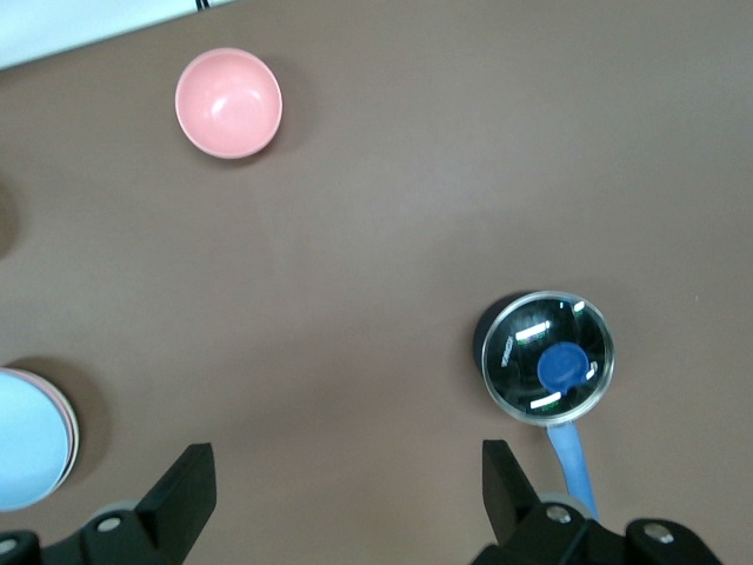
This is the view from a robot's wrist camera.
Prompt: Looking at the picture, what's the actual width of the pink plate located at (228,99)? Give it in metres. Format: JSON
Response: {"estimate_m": 0.137}

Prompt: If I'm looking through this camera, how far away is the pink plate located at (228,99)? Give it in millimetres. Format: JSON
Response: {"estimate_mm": 619}

